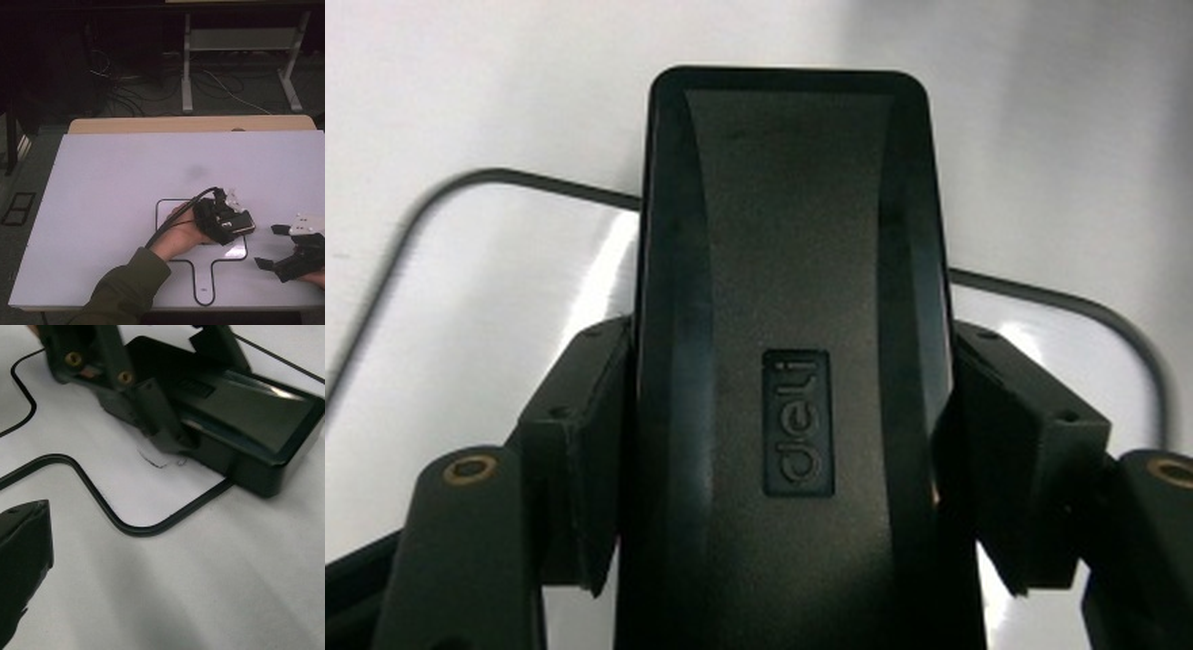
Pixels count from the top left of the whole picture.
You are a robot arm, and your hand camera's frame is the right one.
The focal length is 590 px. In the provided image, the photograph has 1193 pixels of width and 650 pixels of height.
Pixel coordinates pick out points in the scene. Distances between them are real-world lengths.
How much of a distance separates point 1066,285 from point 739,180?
0.257 ft

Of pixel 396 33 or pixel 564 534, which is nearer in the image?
pixel 564 534

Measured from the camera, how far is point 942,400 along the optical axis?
0.262ft

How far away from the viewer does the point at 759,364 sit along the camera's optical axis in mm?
80

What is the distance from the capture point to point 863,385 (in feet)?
0.261

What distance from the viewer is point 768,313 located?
0.082 m

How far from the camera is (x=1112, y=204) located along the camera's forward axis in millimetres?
132

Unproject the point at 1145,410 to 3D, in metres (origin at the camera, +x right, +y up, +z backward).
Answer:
(0.073, -0.016, -0.114)

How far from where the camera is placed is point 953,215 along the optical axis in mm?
131

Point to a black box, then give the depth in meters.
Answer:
(787, 296), 0.083 meters

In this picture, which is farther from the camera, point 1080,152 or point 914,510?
point 1080,152

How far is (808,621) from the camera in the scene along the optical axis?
0.229 ft

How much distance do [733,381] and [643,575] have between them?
0.087 ft

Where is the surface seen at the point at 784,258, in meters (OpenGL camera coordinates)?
(0.004, 0.009, -0.084)

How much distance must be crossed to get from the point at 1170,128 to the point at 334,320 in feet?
0.633

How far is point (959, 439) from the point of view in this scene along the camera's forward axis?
7.9 cm

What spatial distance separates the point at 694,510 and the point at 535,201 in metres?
0.088

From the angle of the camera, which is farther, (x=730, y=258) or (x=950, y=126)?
(x=950, y=126)
